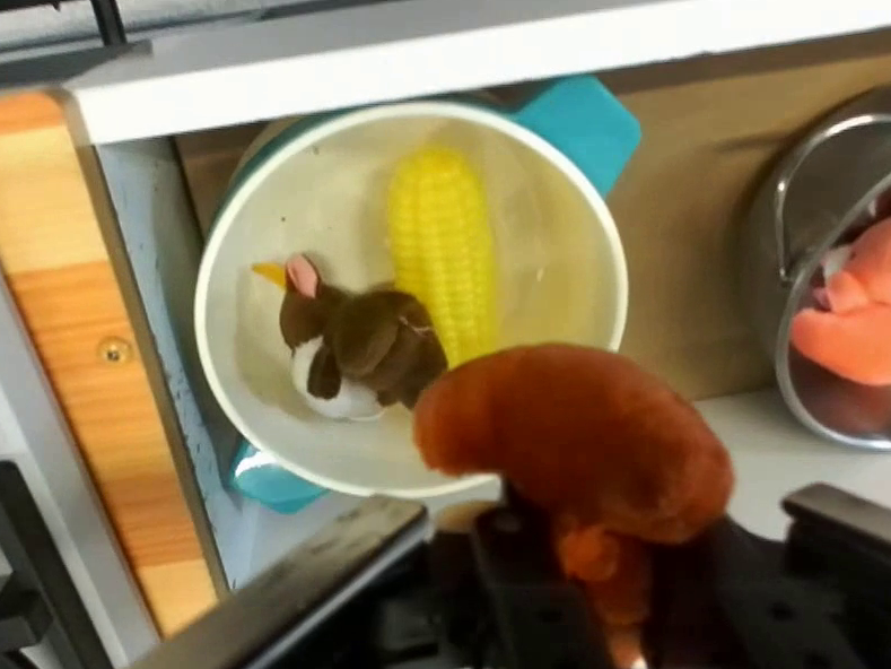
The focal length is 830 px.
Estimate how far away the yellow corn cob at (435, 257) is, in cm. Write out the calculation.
True size ≈ 3.1 cm
Opposite edges: (394, 264), (492, 248)
Apparent size = sqrt((492 - 394)^2 + (264 - 248)^2) = 99 px
Distance from the camera = focal length * true size / apparent size = 830 * 3.1 / 99 = 26.0 cm
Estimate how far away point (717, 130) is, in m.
0.27
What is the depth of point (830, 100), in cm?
27.2
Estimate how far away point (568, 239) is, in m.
0.25
